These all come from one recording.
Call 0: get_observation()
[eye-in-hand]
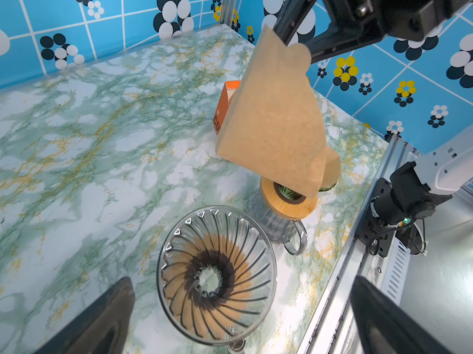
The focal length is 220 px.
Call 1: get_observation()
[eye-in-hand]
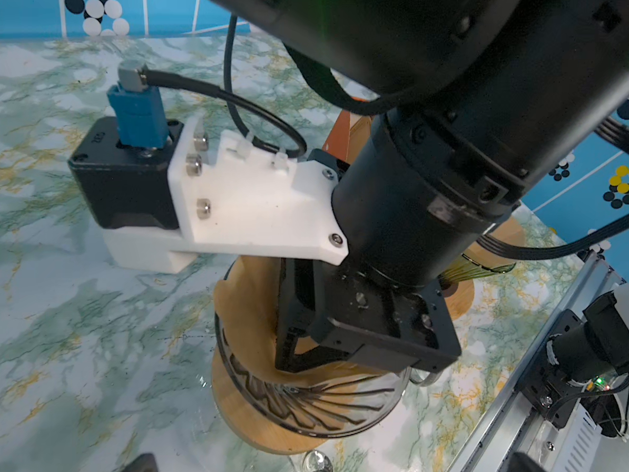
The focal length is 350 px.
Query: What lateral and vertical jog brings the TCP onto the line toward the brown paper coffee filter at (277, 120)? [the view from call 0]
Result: right 30 millimetres, then up 36 millimetres
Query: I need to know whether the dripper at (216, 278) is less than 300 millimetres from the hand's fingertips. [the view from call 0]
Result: yes
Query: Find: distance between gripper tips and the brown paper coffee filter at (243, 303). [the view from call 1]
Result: about 95 millimetres
